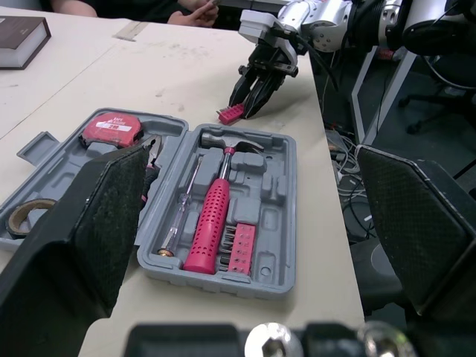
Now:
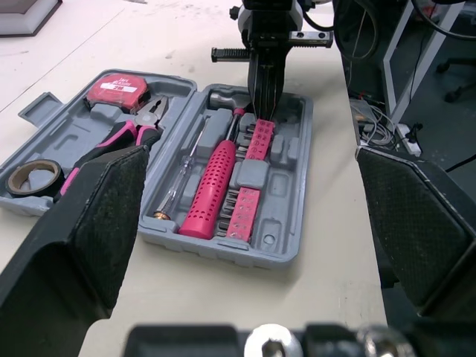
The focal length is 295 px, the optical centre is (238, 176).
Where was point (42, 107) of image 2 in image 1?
[39, 146]
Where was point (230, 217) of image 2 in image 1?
[230, 252]
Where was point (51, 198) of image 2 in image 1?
hidden
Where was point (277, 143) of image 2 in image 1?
[267, 180]
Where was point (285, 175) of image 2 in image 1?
[275, 210]
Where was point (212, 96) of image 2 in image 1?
[203, 135]
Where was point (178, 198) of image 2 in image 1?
[179, 235]
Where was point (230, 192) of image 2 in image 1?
[227, 228]
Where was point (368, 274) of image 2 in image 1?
[356, 302]
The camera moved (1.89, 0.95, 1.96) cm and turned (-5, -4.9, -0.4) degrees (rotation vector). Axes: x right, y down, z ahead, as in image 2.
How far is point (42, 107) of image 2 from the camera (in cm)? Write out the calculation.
Match in image 1: (39, 146)
Lens distortion: small
With the camera's turn undone = (39, 146) rotated by (5, 4.9, 0.4) degrees = (72, 121)
Parallax in x = 72 - 42 = 30 px
Pixels from centre = 72 - 238 = -166 px
Depth = (focal length * move right - pixels from centre * move ahead) / parallax = (295 * 1.89 - (-166) * 1.96) / 30 = (557.55 - (-325.36)) / 30 = 882.91 / 30 = 29.4 cm
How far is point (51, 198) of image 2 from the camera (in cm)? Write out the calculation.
Match in image 1: hidden, so can't triangulate
Depth by eye ≈ 23.1 cm
